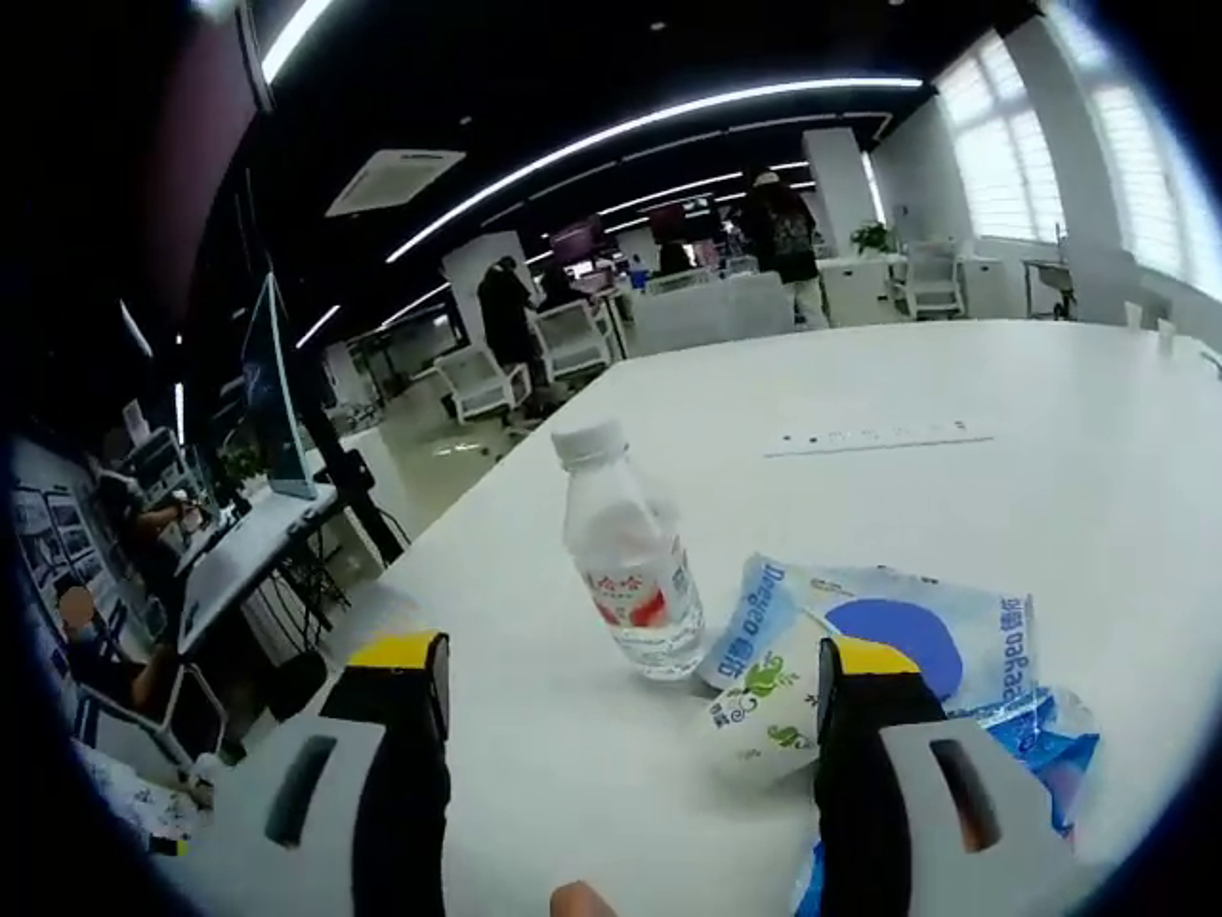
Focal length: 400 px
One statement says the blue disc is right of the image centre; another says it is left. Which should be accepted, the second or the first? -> the first
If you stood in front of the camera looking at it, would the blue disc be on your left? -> yes
